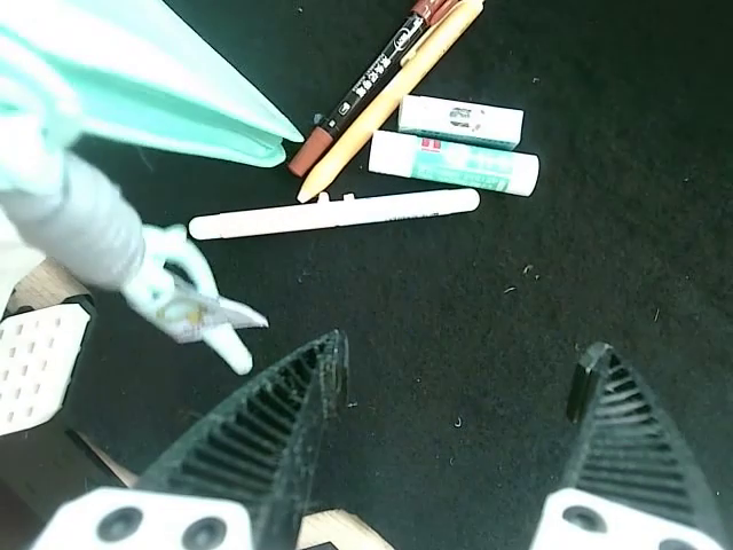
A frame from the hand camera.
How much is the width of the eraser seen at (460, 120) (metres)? 0.020 metres
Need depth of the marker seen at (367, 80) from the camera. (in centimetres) 27.6 centimetres
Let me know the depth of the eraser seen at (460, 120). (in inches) 10.7 inches
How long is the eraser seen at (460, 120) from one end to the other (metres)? 0.065 metres
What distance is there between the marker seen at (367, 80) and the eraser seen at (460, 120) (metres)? 0.055 metres
